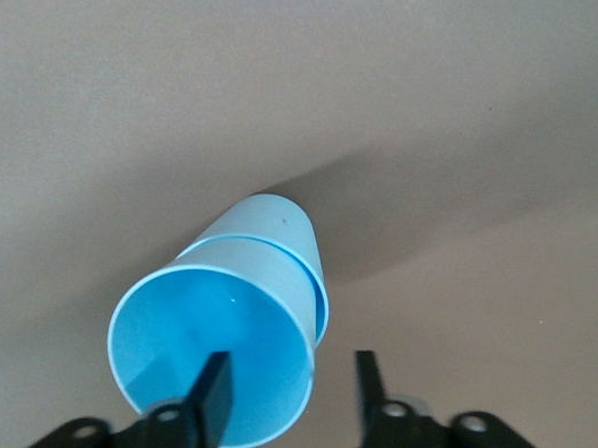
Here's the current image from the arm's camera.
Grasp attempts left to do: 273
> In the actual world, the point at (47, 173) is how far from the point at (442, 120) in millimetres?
225 millimeters
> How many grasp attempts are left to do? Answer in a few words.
273 grasp attempts
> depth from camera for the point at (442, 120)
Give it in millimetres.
226 millimeters
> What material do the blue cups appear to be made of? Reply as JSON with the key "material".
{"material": "plastic"}
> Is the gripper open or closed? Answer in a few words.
It is open.
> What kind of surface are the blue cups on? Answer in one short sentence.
They are on a plain, greyish-beige surface.
